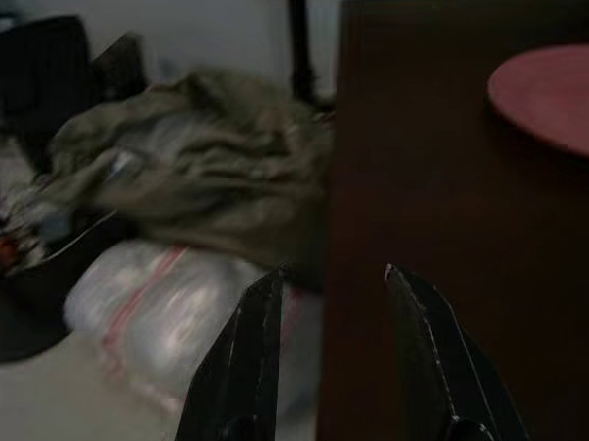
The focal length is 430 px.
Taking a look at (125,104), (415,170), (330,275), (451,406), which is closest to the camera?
(451,406)

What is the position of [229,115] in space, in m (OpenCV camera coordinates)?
(-0.142, -0.232, 0.959)

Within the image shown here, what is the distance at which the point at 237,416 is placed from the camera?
6.6 centimetres

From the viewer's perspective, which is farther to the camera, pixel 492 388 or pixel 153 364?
pixel 153 364

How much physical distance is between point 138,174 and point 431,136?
2.081ft

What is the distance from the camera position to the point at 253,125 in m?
0.967

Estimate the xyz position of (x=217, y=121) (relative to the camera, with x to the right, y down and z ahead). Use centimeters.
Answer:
(-17.3, -22.1, 97.1)

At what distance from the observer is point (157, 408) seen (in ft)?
2.874

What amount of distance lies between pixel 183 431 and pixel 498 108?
0.366m

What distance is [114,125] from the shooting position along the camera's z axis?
95.3cm

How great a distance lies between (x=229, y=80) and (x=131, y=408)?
2.457 ft

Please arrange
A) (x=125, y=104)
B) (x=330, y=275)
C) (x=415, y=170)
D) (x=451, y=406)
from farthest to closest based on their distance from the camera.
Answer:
1. (x=125, y=104)
2. (x=415, y=170)
3. (x=330, y=275)
4. (x=451, y=406)

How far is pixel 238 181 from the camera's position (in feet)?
2.666

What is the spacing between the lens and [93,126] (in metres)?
0.945

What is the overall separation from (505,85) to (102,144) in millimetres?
827

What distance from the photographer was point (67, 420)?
88.4 centimetres

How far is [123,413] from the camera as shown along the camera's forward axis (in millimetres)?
886

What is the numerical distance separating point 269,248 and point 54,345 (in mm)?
584

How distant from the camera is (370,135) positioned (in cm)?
36.0

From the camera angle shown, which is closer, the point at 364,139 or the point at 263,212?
the point at 364,139

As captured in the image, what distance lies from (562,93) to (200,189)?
59.6 centimetres

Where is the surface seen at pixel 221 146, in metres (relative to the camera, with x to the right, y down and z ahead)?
(-0.147, -0.148, 0.875)

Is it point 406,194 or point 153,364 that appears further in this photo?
point 153,364
